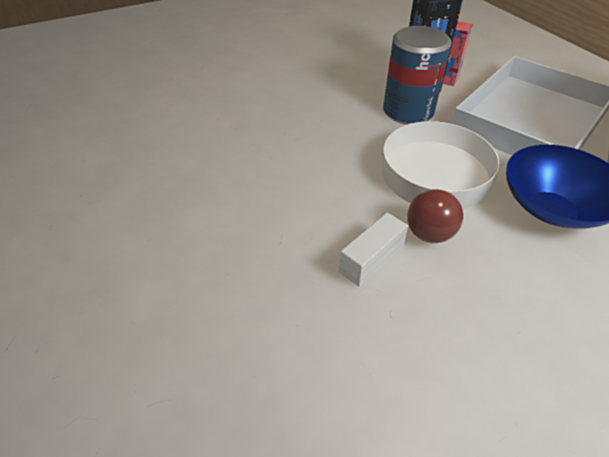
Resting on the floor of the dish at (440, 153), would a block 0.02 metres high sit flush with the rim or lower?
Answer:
yes
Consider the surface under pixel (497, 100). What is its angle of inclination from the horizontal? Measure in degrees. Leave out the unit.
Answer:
0
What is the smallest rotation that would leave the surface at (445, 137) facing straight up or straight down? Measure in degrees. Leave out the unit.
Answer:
85
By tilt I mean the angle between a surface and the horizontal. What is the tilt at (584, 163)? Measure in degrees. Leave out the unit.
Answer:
60
